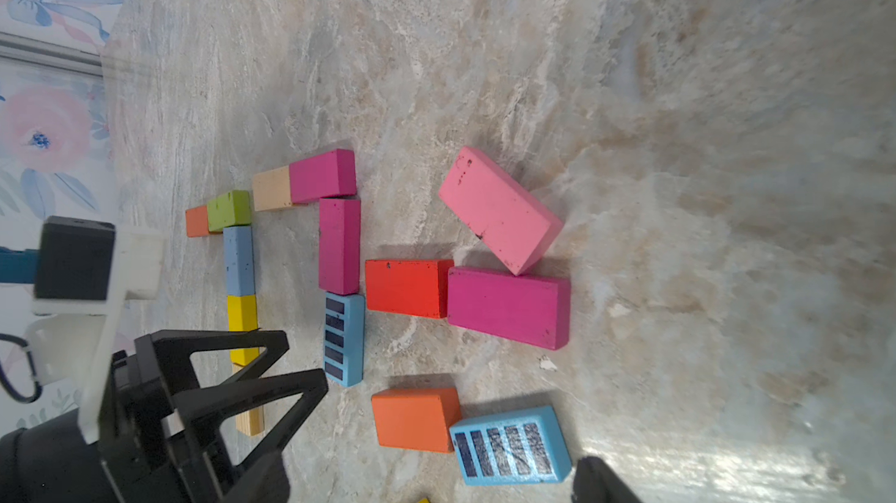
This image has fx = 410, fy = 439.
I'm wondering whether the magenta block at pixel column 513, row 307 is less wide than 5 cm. Yes
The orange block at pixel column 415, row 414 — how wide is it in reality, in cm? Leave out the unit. 3.4
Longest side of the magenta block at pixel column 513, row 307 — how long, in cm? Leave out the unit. 6.3
